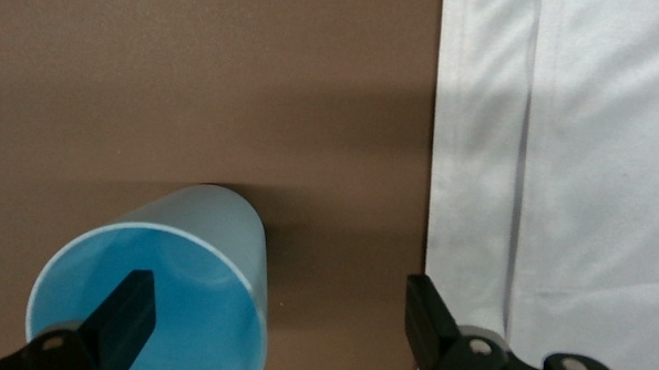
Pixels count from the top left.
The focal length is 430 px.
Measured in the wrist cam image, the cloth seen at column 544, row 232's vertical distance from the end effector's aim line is 0.9 centimetres up.
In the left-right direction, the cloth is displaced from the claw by 12.6 centimetres right.
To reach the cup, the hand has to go left.
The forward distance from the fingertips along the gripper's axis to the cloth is 4.6 centimetres.
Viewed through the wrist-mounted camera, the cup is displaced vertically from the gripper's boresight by 3.2 centimetres up.
